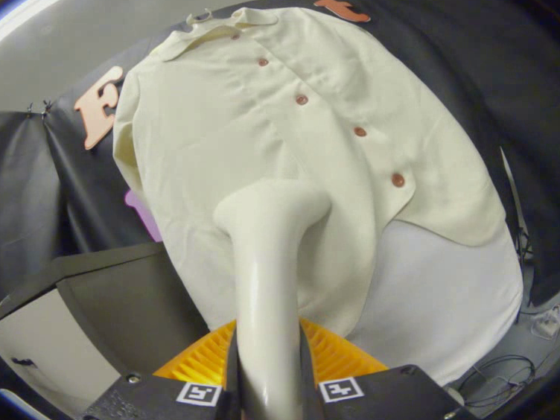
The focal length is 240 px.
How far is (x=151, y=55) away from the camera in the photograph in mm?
319

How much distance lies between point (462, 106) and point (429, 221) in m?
0.680

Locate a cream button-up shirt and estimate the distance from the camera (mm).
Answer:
(266, 127), 262 mm

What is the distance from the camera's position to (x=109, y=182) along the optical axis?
24.44 inches

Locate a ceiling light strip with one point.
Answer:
[39,5]

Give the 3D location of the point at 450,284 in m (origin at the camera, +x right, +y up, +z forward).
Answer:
(0.189, -0.092, 0.209)

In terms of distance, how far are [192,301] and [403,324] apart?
9.12 inches

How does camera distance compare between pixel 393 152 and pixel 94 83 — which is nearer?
pixel 393 152

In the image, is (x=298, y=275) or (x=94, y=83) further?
(x=94, y=83)

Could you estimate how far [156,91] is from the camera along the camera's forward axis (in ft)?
0.943

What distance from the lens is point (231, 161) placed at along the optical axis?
25.6 centimetres

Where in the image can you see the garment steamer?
(266, 298)

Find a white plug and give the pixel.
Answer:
(545, 325)

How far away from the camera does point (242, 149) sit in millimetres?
258

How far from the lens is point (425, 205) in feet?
0.765

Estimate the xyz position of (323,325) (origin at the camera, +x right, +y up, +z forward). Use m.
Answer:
(0.044, -0.130, 0.213)

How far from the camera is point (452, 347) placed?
0.612 ft

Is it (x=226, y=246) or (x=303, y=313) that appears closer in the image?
(x=303, y=313)

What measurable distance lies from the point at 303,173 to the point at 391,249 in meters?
0.128

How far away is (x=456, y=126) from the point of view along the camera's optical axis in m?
0.239

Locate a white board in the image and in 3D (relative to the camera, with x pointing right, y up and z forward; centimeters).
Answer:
(444,298), at (18.3, -10.9, 20.6)

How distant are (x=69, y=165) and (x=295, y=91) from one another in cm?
84.7
